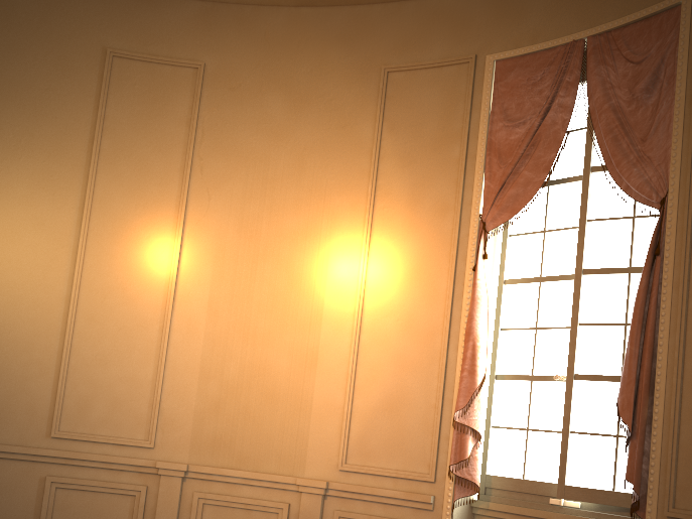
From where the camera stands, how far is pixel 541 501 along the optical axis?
523 cm

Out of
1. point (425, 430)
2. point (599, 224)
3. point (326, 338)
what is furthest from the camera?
point (326, 338)

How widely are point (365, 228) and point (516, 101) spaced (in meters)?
1.29

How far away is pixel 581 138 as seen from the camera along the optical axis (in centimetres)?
563

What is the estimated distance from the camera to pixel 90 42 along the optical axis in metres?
6.62

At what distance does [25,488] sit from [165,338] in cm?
139

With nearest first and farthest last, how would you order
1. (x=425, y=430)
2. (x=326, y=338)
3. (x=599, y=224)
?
(x=599, y=224) → (x=425, y=430) → (x=326, y=338)

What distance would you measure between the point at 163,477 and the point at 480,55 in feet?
11.7

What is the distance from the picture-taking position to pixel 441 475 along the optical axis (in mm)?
5494

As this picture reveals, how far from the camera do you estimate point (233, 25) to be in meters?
6.75

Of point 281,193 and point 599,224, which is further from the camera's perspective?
point 281,193

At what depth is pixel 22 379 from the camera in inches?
240

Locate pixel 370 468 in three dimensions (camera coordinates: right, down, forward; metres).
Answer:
(0.16, 1.36, 5.74)

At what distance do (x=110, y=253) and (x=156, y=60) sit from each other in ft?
4.78

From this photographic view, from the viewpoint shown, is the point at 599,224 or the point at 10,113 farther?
the point at 10,113

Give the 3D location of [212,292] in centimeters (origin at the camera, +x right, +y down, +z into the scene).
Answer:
(-95, 24, 634)

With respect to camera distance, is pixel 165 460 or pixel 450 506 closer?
pixel 450 506

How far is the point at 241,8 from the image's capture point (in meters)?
6.77

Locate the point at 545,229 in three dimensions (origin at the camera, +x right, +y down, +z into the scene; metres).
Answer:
(1.26, -0.19, 5.68)

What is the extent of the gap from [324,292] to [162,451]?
1.58 metres

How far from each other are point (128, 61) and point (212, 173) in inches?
40.6

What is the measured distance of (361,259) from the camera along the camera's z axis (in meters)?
6.11

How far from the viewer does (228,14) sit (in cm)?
677
